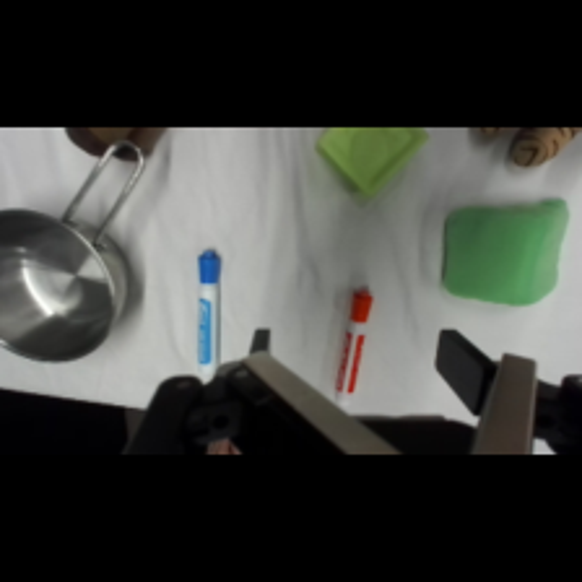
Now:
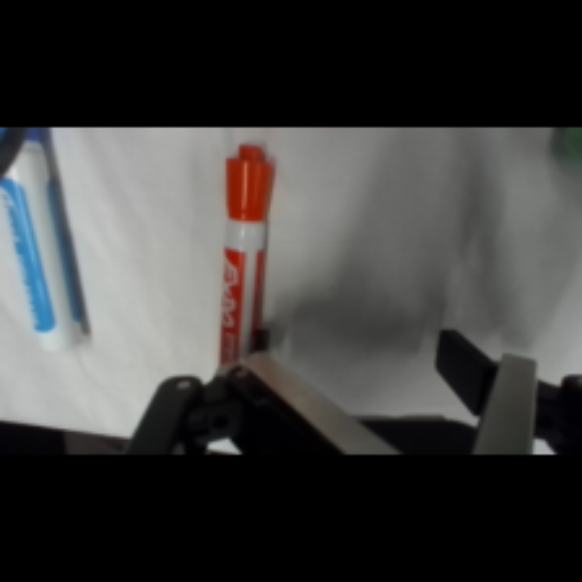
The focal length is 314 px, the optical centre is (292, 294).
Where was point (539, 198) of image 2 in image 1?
[432, 305]
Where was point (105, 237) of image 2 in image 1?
[237, 321]
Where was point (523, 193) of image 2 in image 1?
[425, 303]
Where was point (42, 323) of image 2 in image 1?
[208, 361]
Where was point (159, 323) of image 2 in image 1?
hidden
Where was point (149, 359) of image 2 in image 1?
hidden
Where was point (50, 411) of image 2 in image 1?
hidden
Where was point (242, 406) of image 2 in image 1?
on the gripper
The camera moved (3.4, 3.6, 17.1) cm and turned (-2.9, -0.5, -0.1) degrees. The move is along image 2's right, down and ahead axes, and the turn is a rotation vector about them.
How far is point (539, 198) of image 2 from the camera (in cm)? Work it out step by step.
In image 1: (432, 305)
Lens distortion: small
Without the rotation = (432, 305) rotated by (2.9, 0.5, 0.1) degrees = (435, 289)
Parallax in x = 435 - 539 = -104 px
Pixels from centre = 435 - 292 = 143 px
Depth = (focal length * move right - pixels from centre * move ahead) / parallax = (314 * 3.4 - 143 * 17.1) / (-104) = (1067.6 - 2445.3) / (-104) = -1377.7 / (-104) = 13.2 cm
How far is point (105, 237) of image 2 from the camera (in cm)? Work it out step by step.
In image 1: (237, 321)
Lens distortion: small
Without the rotation = (237, 321) rotated by (2.9, 0.5, 0.1) degrees = (240, 305)
Parallax in x = 240 - 105 = 135 px
Pixels from centre = 240 - 292 = -52 px
Depth = (focal length * move right - pixels from centre * move ahead) / parallax = (314 * 3.4 - (-52) * 17.1) / 135 = (1067.6 - (-889.2)) / 135 = 1956.8 / 135 = 14.5 cm
